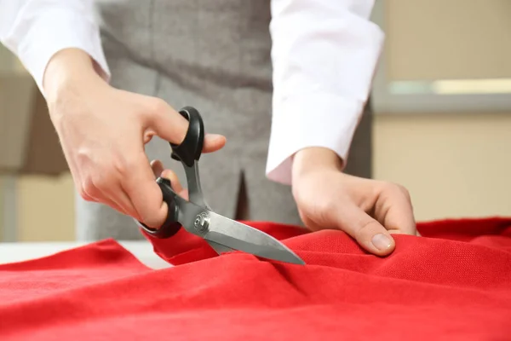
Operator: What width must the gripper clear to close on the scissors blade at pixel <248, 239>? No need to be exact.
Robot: 2 centimetres
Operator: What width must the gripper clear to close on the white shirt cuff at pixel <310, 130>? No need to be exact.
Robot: 12 centimetres
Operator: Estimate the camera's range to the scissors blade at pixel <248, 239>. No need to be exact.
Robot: 78 centimetres
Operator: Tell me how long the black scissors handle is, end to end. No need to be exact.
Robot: 12 centimetres
